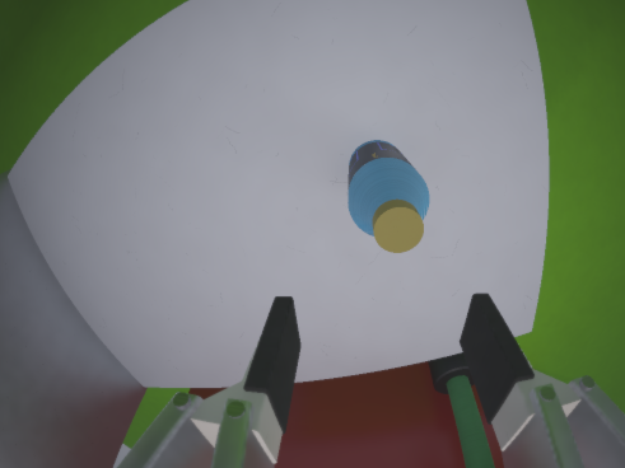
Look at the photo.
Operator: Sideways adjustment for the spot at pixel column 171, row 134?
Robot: left by 22.5 centimetres
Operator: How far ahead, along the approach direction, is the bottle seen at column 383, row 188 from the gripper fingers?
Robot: about 10.1 centimetres
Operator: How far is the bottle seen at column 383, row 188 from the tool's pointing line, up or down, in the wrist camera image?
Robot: up by 2.1 centimetres
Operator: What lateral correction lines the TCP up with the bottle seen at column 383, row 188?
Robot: right by 0.8 centimetres
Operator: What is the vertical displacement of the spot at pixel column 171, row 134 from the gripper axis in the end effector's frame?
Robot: up by 6.6 centimetres
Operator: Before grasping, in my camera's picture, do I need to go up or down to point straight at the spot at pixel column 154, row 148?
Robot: up
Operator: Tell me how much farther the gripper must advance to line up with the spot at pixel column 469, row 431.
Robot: about 11.4 centimetres
